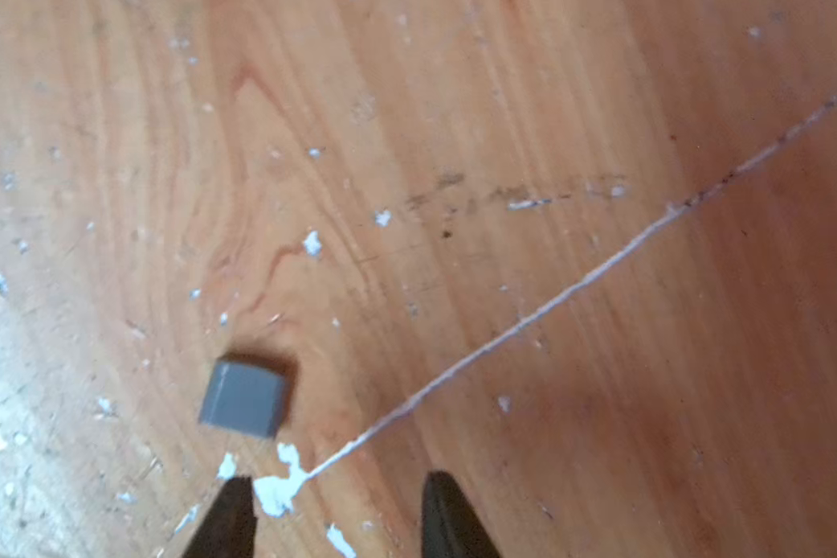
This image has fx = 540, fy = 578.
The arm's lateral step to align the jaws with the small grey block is 2.4 cm to the left.
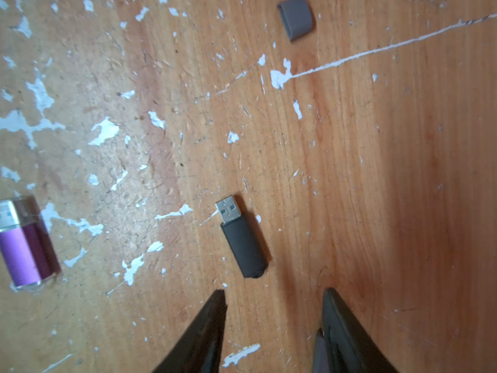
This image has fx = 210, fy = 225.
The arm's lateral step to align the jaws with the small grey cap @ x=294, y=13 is 1.0 cm to the right.
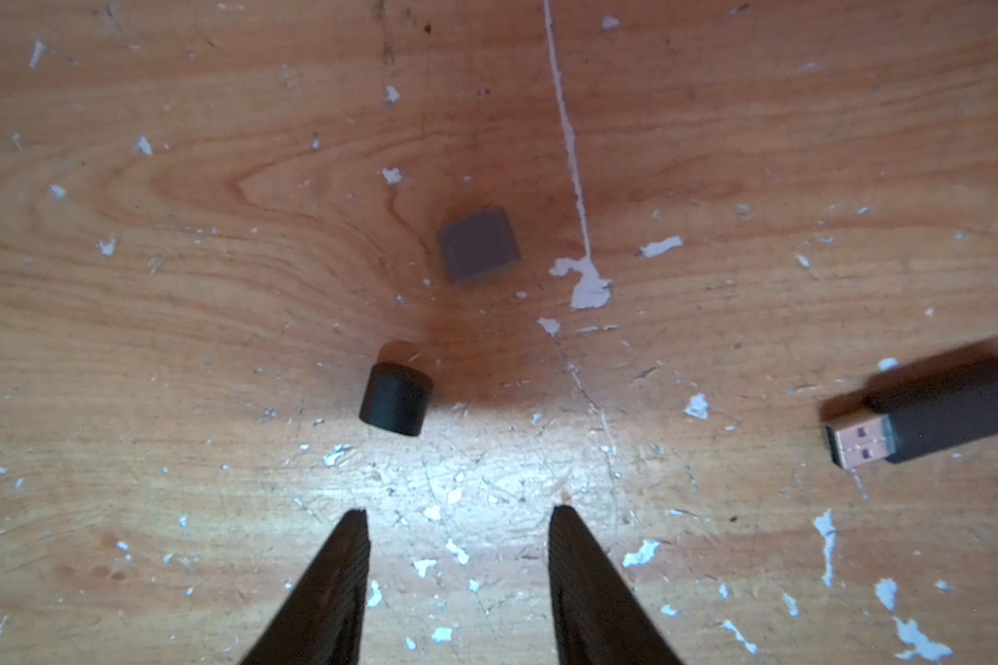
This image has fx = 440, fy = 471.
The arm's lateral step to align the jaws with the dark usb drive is 12.9 cm to the right.
